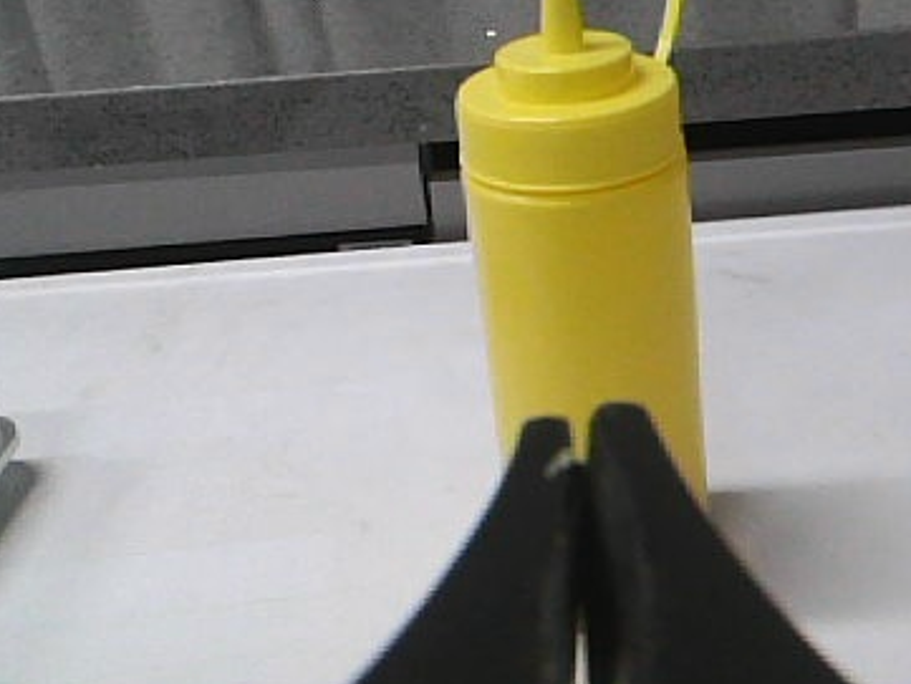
Measured only along the gripper's pointing direction, how far away from the fingertips is the bottle located at (571, 119)?
(a) 95 millimeters
(b) 412 millimeters
(c) 862 millimeters
(d) 197 millimeters
Answer: (d) 197 millimeters
Side offset from my fingertips to the bottle located at (571, 119)? Roughly is fine.
Answer: left: 7 millimeters
